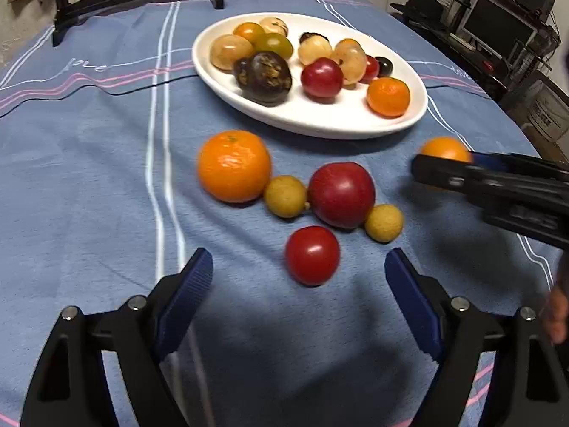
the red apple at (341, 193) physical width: 4.0 centimeters
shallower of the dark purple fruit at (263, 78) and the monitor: the dark purple fruit
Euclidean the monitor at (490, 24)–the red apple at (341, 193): 158.7 centimeters
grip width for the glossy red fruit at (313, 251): 2.9 centimeters
